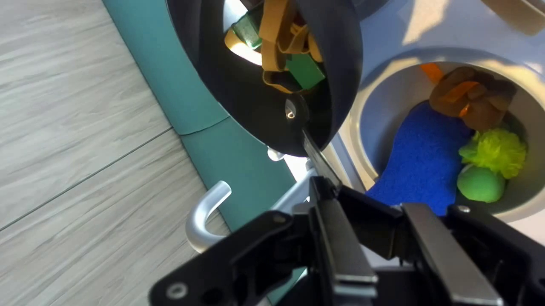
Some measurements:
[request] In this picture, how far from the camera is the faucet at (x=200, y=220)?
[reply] 312 mm
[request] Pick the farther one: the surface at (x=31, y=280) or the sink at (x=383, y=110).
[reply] The surface at (x=31, y=280)
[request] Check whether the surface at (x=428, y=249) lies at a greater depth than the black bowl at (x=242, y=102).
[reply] No
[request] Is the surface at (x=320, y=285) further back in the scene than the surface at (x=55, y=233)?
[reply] No
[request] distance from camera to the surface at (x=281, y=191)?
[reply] 1340 mm
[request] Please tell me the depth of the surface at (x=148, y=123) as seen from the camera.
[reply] 1424 mm
